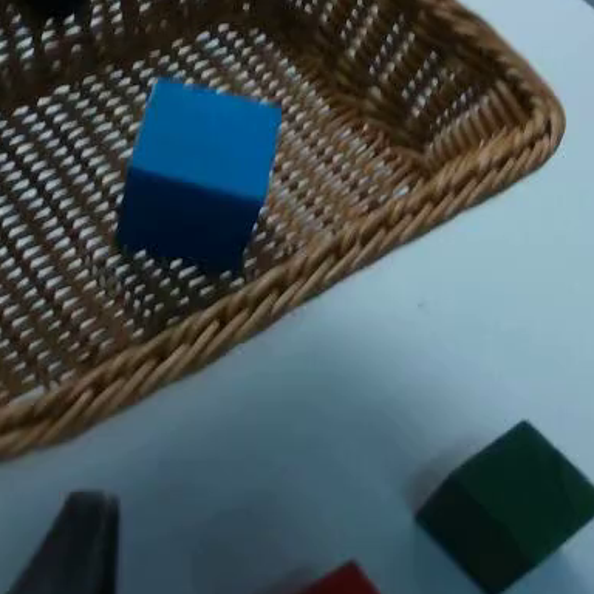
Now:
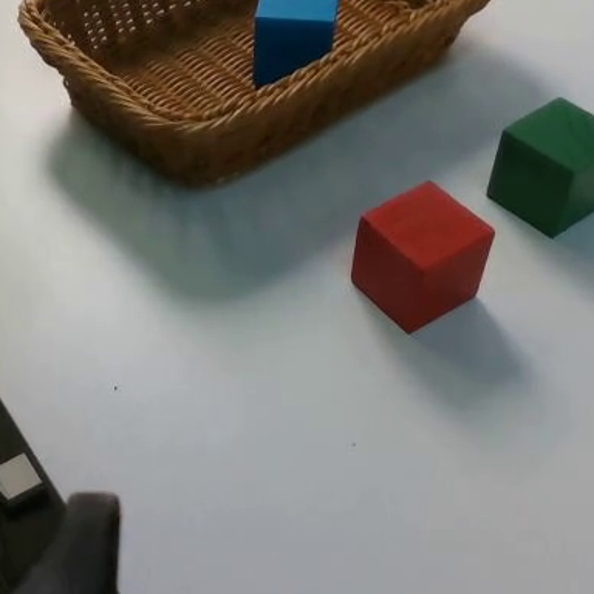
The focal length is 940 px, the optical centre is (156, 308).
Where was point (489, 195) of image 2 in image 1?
[421, 518]
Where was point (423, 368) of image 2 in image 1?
out of view
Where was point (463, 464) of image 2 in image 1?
out of view
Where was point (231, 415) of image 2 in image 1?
out of view
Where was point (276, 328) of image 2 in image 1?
out of view
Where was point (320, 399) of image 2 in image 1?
out of view
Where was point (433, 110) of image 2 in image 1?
[359, 350]
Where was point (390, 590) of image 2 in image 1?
out of view
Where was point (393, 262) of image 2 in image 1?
out of view
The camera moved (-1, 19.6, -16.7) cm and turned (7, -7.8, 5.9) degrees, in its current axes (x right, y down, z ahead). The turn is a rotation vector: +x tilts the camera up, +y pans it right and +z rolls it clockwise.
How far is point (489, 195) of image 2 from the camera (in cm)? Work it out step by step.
In image 1: (421, 518)
Lens distortion: small
Corrected for the turn = (421, 518) rotated by (-7, 7.8, -5.9) degrees = (607, 619)
Parallax in y = 619 - 195 = 424 px
Pixels from centre = 619 - 308 = 311 px
Depth = (focal length * move down - pixels from centre * move ahead) / parallax = (940 * 19.6 - 311 * (-16.7)) / 424 = (18424 - (-5193.7)) / 424 = 23617.7 / 424 = 55.7 cm
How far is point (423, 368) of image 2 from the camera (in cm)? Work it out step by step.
In image 1: out of view, so can't triangulate
Estimated depth: about 48.1 cm
